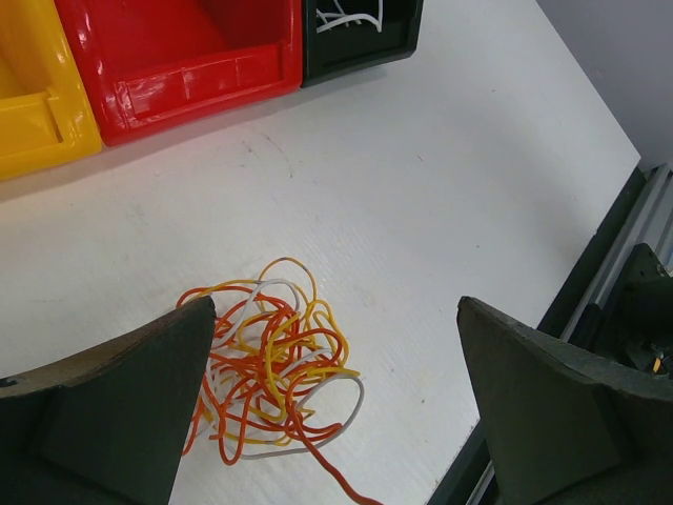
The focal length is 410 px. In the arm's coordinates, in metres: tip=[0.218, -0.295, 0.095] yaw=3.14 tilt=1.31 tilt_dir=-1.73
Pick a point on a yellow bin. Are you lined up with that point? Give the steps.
Yellow bin: at (47, 123)
Going straight down, the gripper lands at: (267, 339)
Offset right in the picture ≈ -0.107 m
Offset up in the picture ≈ 0.073 m
Picture right, in the arm's axes = (cos(yaw), sin(yaw)) = (cos(3.14), sin(3.14)) = (-1.000, 0.002)
Picture up, in the arm's axes = (-sin(yaw), cos(yaw)) = (-0.002, -1.000)
Move = offset right × picture right + offset up × picture up = -0.107 × (-1.000, 0.002) + 0.073 × (-0.002, -1.000) = (0.107, -0.073) m
Goal = tip + move = (0.218, -0.295) + (0.107, -0.073) = (0.325, -0.368) m
Distance to move = √(0.107² + (-0.073)²) = 0.130 m
Lined up (within 0.02 m)? 0.130 ≥ 0.02, so no
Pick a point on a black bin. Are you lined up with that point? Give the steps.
Black bin: at (338, 52)
Going straight down, the gripper lands at: (267, 339)
Offset right in the picture ≈ 0.025 m
Offset up in the picture ≈ 0.180 m
Picture right, in the arm's axes = (cos(yaw), sin(yaw)) = (cos(3.14), sin(3.14)) = (-1.000, 0.002)
Picture up, in the arm's axes = (-sin(yaw), cos(yaw)) = (-0.002, -1.000)
Move = offset right × picture right + offset up × picture up = 0.025 × (-1.000, 0.002) + 0.180 × (-0.002, -1.000) = (-0.025, -0.180) m
Goal = tip + move = (0.218, -0.295) + (-0.025, -0.180) = (0.193, -0.475) m
Distance to move = √((-0.025)² + (-0.180)²) = 0.182 m
Lined up (within 0.02 m)? 0.182 ≥ 0.02, so no
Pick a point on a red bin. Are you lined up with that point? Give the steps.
Red bin: at (227, 67)
Going straight down, the gripper lands at: (267, 339)
Offset right in the picture ≈ -0.041 m
Offset up in the picture ≈ 0.132 m
Picture right, in the arm's axes = (cos(yaw), sin(yaw)) = (cos(3.14), sin(3.14)) = (-1.000, 0.002)
Picture up, in the arm's axes = (-sin(yaw), cos(yaw)) = (-0.002, -1.000)
Move = offset right × picture right + offset up × picture up = -0.041 × (-1.000, 0.002) + 0.132 × (-0.002, -1.000) = (0.041, -0.132) m
Goal = tip + move = (0.218, -0.295) + (0.041, -0.132) = (0.259, -0.427) m
Distance to move = √(0.041² + (-0.132)²) = 0.138 m
Lined up (within 0.02 m)? 0.138 ≥ 0.02, so no
